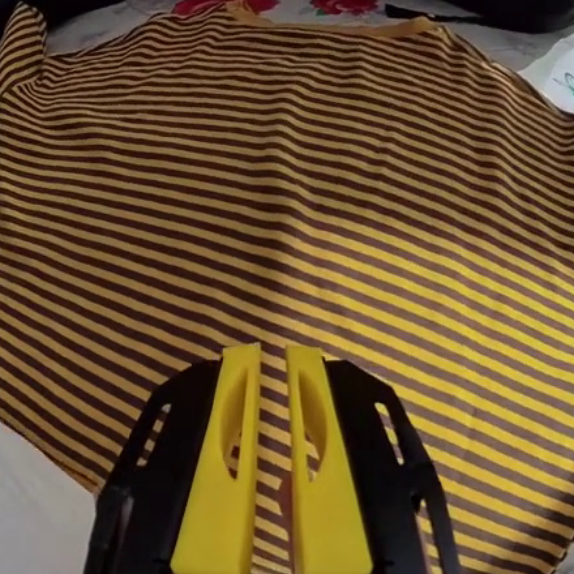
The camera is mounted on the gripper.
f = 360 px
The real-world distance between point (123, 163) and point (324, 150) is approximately 18.8 centimetres.
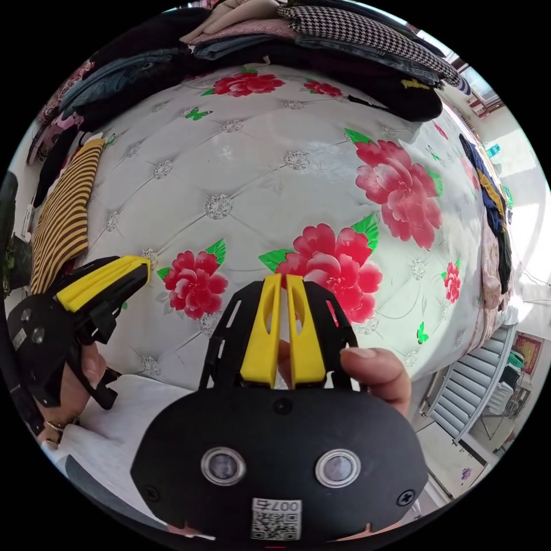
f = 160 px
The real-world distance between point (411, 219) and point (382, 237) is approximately 7.2 centimetres.
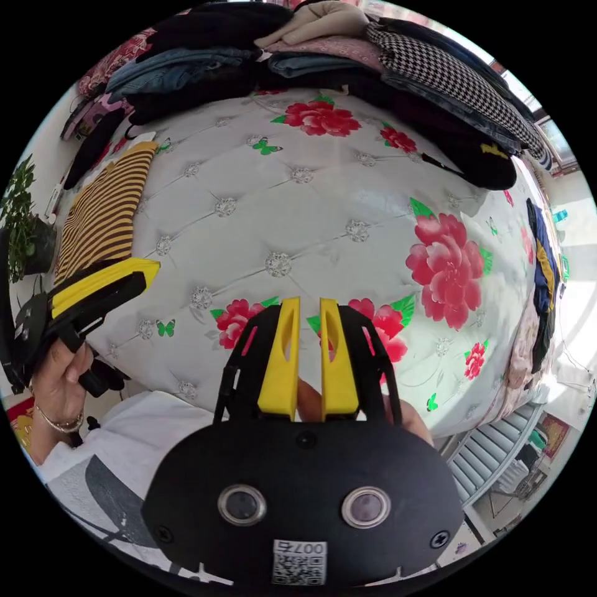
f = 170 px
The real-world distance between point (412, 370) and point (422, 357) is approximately 2.5 centimetres.
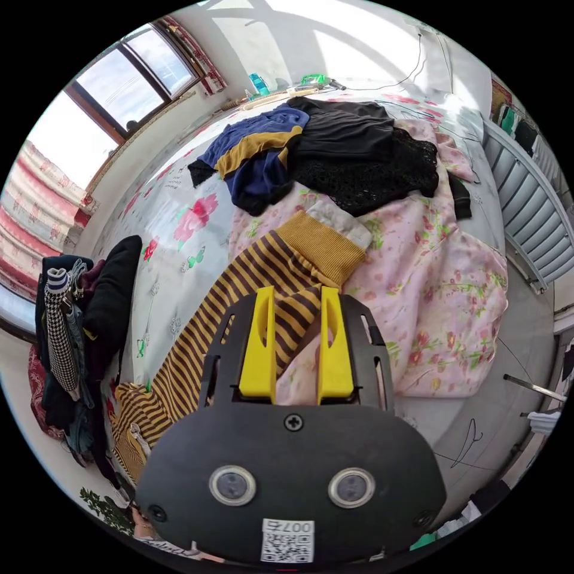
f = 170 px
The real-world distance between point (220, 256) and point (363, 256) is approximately 23.6 centimetres.
